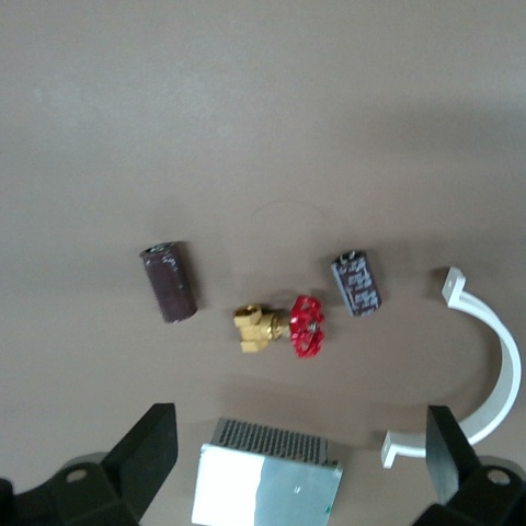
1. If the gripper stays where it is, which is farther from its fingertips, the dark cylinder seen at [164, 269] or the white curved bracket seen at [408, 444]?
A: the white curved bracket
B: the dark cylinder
A
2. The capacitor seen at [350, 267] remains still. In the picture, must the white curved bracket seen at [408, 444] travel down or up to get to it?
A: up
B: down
A
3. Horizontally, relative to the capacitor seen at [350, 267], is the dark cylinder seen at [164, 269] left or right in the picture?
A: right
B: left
B
